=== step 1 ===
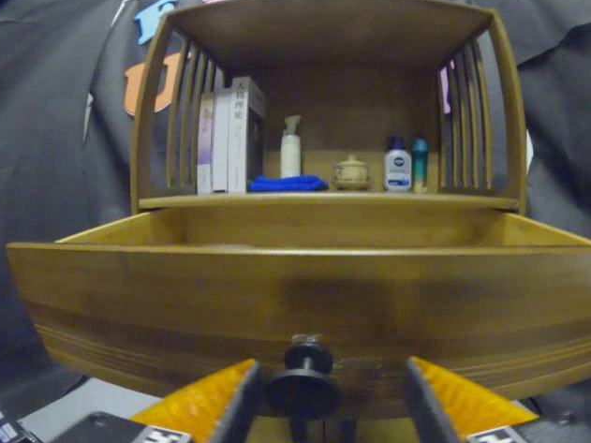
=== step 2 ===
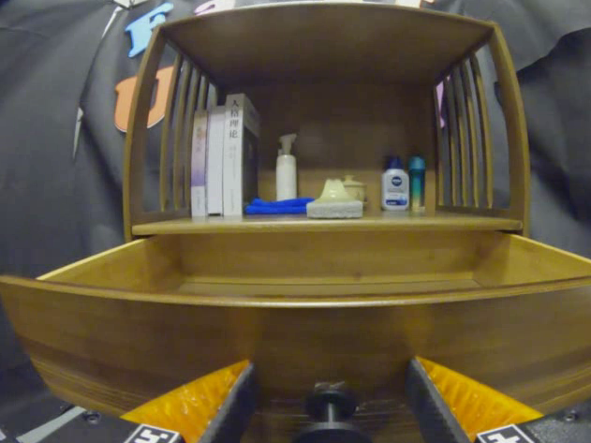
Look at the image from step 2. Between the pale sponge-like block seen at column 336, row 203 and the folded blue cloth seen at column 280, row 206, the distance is 19.9 centimetres.
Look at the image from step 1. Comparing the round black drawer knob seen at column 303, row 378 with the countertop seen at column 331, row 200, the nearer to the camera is the round black drawer knob.
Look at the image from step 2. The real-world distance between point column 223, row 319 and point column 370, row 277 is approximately 33.1 centimetres.
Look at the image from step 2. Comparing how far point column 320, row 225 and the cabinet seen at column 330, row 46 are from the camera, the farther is the cabinet seen at column 330, row 46.
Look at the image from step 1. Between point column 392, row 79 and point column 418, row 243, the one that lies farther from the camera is point column 392, row 79.
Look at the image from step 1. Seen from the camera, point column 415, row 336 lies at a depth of 14.6 centimetres.
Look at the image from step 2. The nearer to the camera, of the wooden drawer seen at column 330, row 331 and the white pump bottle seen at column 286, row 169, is the wooden drawer.
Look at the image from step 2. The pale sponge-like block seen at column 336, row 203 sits 37.0 centimetres from the camera.
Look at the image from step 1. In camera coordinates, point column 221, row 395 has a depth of 10.1 centimetres.
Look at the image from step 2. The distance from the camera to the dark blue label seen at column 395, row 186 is 62.8 centimetres.
